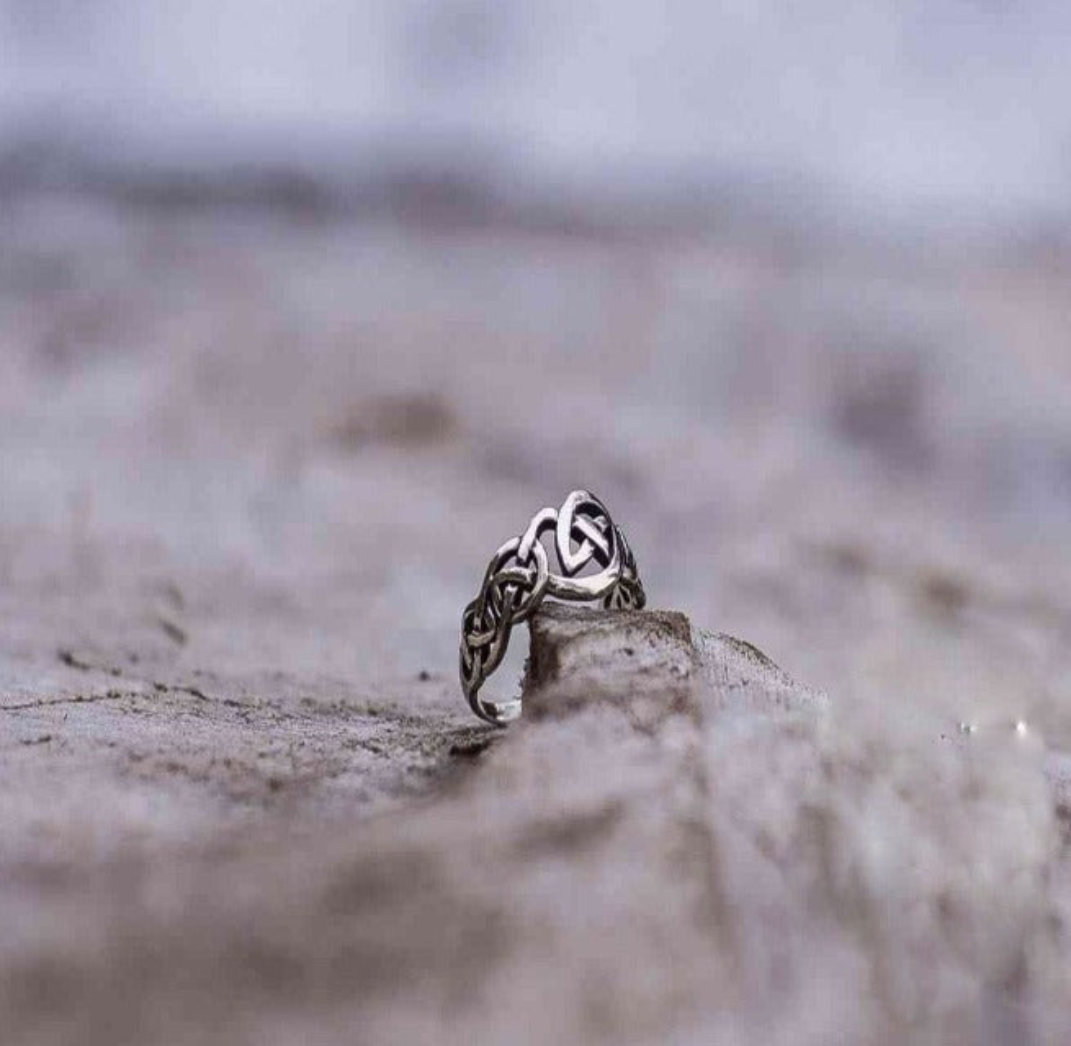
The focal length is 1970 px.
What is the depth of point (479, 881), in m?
0.12
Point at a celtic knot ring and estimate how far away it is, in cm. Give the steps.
Location: (537, 581)
Opposite edges: (461, 688), (609, 514)
Size in pixels = sqrt((609 - 461)^2 + (688 - 514)^2) = 228 px
Real size ≈ 2.1 cm
Depth = focal length * real size / size in pixels = 1970 * 2.1 / 228 = 18.1 cm
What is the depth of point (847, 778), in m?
0.14
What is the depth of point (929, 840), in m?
0.14
